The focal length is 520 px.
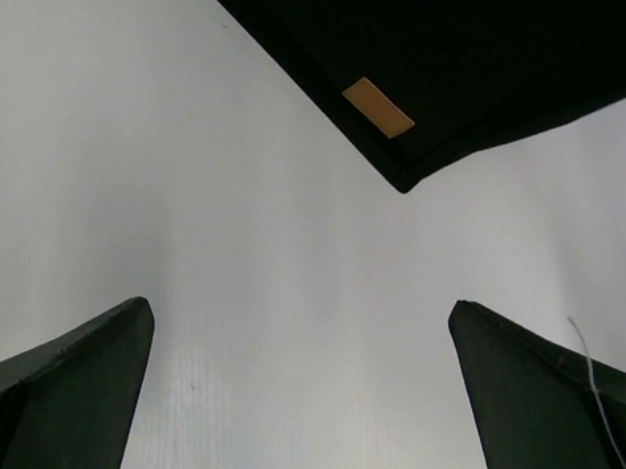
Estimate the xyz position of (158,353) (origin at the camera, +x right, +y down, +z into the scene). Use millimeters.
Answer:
(-94, 72, 311)

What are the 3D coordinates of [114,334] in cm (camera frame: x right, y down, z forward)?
(-4.7, 2.4, 12.1)

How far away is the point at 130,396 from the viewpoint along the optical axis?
132mm

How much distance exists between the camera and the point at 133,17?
34.6 cm

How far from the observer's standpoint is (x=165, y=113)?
34.3 cm

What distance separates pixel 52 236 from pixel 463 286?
0.30 meters

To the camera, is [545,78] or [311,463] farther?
[311,463]

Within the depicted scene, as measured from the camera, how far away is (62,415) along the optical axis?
9.5cm

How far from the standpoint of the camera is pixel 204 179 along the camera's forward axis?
34.6 centimetres

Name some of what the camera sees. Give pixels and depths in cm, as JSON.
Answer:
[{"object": "bag", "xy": [483, 33], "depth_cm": 27.7}, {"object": "table", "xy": [300, 312], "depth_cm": 35.7}]

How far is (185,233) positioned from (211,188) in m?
0.04

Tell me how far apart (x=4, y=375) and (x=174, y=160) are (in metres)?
0.26

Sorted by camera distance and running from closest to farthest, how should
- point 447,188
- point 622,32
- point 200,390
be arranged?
point 622,32 < point 200,390 < point 447,188

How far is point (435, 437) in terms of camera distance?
1.260 feet

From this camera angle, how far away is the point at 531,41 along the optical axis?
0.27 m

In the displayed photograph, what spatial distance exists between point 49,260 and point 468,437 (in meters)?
0.33

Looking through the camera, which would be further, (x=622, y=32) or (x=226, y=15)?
(x=226, y=15)

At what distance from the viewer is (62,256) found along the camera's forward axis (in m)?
0.30
